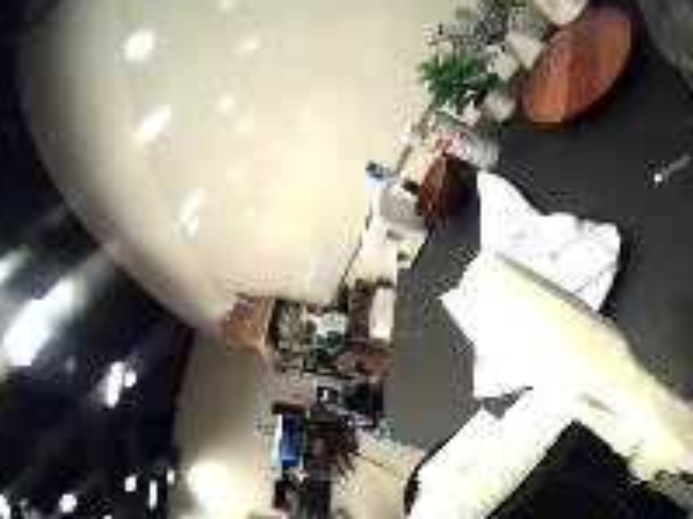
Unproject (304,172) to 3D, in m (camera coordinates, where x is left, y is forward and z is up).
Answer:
(0.192, 1.152, 0.377)

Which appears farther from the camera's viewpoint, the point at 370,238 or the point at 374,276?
the point at 374,276

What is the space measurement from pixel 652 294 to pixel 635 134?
8.24 inches

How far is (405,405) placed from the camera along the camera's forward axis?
25.26 inches

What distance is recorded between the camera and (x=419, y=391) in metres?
0.587

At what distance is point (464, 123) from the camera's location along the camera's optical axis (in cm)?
50.9

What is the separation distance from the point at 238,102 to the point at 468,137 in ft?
2.841

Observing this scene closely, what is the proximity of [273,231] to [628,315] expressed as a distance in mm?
1625

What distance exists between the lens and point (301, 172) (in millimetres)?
1153

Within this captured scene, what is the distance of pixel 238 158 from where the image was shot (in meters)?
1.170

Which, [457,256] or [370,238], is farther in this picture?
[370,238]

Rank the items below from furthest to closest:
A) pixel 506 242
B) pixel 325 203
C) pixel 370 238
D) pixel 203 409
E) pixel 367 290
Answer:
1. pixel 203 409
2. pixel 367 290
3. pixel 325 203
4. pixel 370 238
5. pixel 506 242

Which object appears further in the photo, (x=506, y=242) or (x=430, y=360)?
(x=430, y=360)

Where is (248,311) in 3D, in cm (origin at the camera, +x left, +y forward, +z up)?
(91.6, 244.5, -47.1)

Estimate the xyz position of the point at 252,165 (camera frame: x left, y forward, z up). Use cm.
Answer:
(44.3, 118.6, 42.3)

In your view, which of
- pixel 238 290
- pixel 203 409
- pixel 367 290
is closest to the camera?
pixel 367 290

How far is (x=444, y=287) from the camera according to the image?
61.5 centimetres

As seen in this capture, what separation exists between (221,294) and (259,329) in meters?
0.822

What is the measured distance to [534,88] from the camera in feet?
1.186

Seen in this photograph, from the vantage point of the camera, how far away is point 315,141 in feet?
3.269

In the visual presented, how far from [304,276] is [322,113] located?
1.301 m

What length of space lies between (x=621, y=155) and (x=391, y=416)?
2.716 ft

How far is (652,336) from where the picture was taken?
12.9 centimetres
